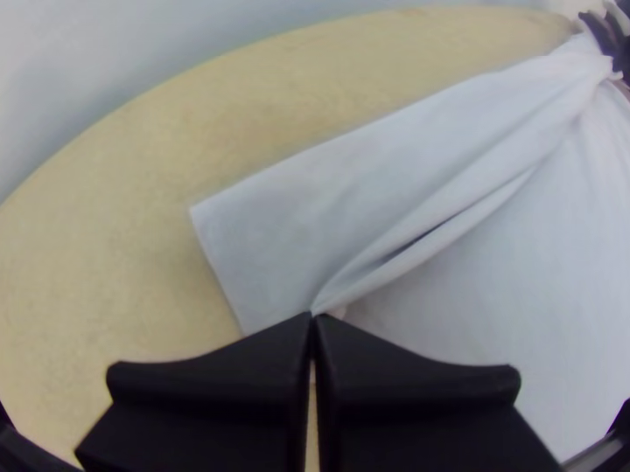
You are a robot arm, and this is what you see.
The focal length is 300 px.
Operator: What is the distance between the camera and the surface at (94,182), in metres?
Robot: About 0.188 m from the camera.
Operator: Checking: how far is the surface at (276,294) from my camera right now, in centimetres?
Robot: Depth: 14.6 cm.
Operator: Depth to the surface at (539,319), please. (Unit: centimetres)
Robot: 14.3 cm from the camera.
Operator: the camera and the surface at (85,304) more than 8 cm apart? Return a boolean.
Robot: true
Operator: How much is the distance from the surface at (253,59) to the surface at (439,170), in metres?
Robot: I get 0.189 m.
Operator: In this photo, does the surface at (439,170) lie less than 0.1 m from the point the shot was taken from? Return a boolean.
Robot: false
